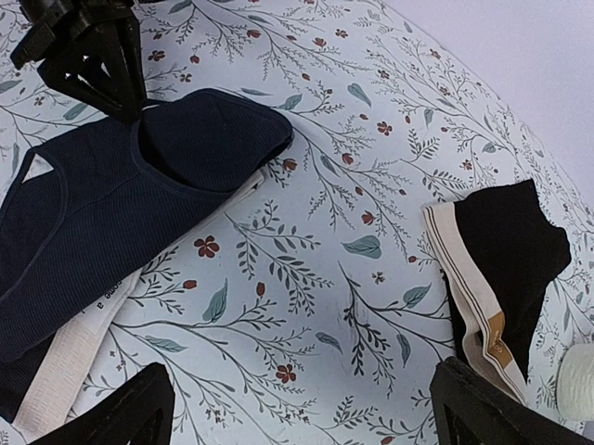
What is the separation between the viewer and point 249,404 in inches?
7.39

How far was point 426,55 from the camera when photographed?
1.195 feet

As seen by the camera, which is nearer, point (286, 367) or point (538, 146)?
point (286, 367)

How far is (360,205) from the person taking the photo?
0.258m

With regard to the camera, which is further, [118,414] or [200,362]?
[200,362]

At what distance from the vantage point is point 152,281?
199 mm

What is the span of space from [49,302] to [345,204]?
0.743 feet

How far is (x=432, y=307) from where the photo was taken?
0.246 metres

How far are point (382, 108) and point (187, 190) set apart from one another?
8.51 inches

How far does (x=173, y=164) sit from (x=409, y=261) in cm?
20.0

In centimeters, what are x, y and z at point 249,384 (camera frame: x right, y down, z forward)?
(-3.3, 11.1, 19.3)

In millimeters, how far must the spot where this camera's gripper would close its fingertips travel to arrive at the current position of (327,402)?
134

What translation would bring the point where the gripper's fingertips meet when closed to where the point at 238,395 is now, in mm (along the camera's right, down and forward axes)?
(-41, 66, 95)

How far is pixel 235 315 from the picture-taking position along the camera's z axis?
0.206 metres

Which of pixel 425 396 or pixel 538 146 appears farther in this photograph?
pixel 538 146

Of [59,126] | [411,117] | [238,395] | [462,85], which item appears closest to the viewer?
[238,395]

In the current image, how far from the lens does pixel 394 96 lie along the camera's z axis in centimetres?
31.5

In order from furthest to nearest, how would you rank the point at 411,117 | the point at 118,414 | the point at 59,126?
the point at 411,117, the point at 59,126, the point at 118,414

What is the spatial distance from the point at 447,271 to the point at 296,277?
132 mm

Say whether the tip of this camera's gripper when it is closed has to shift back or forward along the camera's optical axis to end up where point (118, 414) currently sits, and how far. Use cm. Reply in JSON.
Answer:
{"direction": "back", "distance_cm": 3.1}

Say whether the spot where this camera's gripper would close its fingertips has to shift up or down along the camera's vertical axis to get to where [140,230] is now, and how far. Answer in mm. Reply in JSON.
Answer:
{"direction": "up", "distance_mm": 46}

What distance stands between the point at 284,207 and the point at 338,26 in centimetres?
25.4

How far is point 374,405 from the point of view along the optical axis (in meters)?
0.207

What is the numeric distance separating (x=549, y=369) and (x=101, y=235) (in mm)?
456

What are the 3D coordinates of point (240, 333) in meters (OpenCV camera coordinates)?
(-0.039, 0.077, 0.203)

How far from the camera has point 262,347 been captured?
0.667ft

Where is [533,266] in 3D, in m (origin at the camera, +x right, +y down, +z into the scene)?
(0.248, 0.049, 0.268)
